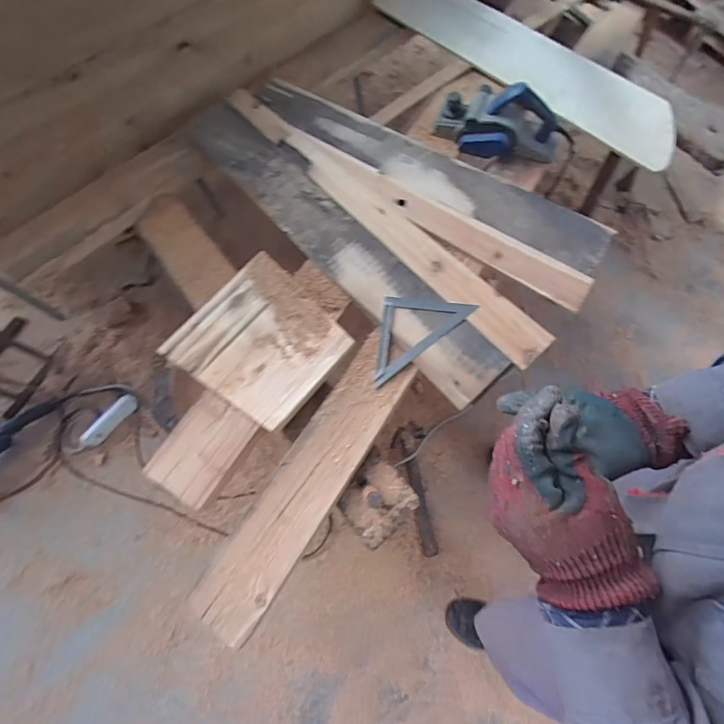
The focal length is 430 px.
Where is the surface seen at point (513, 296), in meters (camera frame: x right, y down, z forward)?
(0.558, -0.245, 1.523)

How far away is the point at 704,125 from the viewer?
3.676ft

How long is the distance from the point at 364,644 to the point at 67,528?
943 millimetres

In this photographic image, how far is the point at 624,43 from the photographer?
1.389 m

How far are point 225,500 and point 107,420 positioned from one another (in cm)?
46.2

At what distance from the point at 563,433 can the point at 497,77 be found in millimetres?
1352

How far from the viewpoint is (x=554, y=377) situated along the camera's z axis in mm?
1430

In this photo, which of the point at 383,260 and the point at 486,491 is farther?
the point at 486,491

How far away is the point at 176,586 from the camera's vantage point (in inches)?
52.84

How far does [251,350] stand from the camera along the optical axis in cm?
96.1

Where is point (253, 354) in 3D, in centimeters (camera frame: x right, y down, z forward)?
(-22.9, -2.1, 95.9)

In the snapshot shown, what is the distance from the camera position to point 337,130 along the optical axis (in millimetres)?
1143

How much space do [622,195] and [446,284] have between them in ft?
3.672

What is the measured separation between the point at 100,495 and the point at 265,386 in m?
0.870

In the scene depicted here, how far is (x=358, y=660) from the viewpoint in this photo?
126.3 cm

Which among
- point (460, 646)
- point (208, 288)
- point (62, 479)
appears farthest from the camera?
point (62, 479)

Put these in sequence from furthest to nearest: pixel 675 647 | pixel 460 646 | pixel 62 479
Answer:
pixel 62 479 → pixel 460 646 → pixel 675 647

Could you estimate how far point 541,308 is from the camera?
151.4 cm

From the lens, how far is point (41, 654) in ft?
4.233

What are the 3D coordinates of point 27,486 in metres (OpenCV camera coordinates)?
(-1.021, 0.377, 1.470)

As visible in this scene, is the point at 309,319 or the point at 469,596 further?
the point at 469,596

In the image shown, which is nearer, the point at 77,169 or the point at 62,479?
the point at 77,169

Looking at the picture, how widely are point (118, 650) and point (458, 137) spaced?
1.656 metres
